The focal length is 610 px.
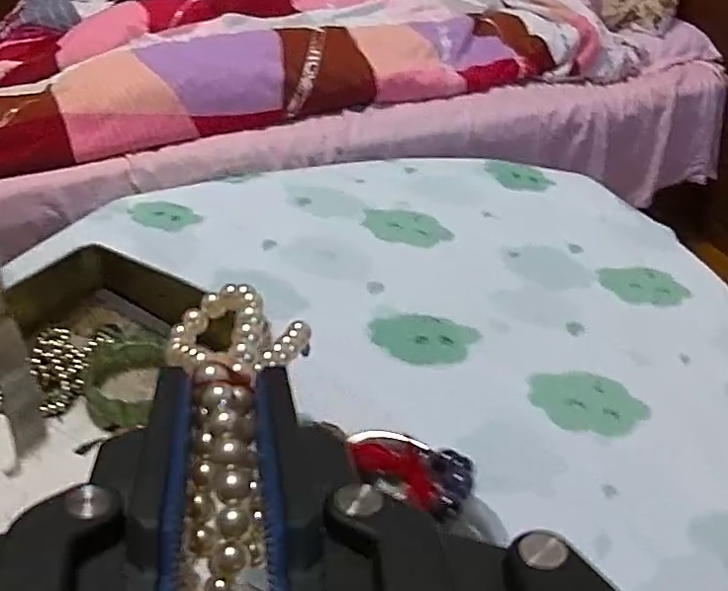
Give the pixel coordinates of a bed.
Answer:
(431, 121)

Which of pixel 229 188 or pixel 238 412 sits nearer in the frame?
pixel 238 412

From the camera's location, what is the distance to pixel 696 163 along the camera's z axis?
1.38 m

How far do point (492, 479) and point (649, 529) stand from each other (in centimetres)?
8.4

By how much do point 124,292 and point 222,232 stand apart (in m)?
0.10

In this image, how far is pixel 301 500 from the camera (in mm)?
82

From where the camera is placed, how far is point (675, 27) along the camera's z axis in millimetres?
1414

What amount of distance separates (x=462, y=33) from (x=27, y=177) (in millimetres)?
920

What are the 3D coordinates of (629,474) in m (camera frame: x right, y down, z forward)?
(0.136, 0.090, 0.274)

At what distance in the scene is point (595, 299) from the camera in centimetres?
38.0

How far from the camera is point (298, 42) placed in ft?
3.37

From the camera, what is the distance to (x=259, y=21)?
3.756ft

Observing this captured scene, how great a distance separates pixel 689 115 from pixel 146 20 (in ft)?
4.23

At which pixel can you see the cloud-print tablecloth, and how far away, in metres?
[579, 348], 0.348 metres

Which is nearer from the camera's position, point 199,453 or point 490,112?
point 199,453

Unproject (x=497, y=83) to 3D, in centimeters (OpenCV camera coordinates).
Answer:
(28.8, -42.0, 117.2)

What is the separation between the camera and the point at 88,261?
35.2cm

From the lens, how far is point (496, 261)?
416 mm

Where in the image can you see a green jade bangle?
[121,362]

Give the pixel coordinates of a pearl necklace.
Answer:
[223, 487]

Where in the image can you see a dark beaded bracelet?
(442, 470)

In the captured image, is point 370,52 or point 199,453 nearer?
point 199,453
